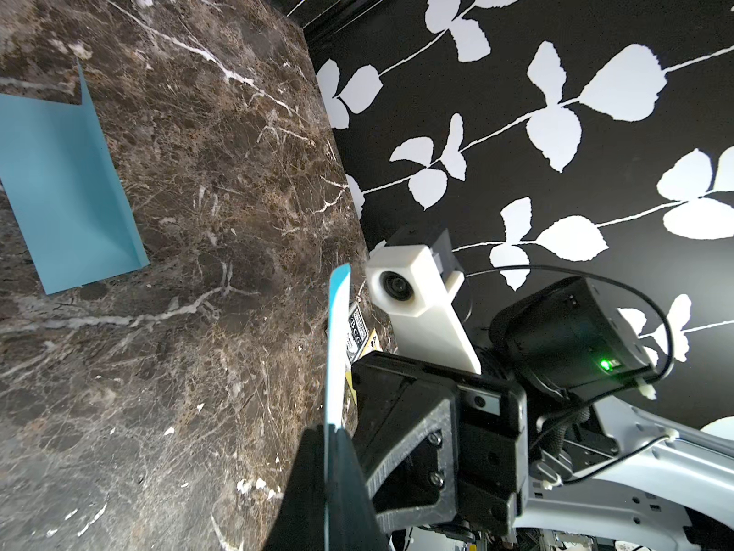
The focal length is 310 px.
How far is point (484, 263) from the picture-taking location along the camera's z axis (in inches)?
26.97

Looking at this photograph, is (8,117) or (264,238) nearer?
(8,117)

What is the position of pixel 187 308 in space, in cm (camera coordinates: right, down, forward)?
(-15.7, 2.7, 25.2)

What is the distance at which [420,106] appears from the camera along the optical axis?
63.9 cm

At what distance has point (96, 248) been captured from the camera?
19.4 cm

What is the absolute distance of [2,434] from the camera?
0.14 m

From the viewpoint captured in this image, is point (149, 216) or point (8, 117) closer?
point (8, 117)

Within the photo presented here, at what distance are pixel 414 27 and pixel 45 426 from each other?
745mm

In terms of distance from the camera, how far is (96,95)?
0.21 metres

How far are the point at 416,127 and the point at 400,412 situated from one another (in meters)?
0.62

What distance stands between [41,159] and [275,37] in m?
0.43

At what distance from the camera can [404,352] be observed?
0.19 m

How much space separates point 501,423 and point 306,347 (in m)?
0.28

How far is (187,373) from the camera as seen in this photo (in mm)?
241

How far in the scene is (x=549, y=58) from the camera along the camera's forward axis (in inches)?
21.92

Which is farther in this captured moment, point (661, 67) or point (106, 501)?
point (661, 67)

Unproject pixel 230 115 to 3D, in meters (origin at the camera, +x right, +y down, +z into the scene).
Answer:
(-0.166, -0.181, 0.350)
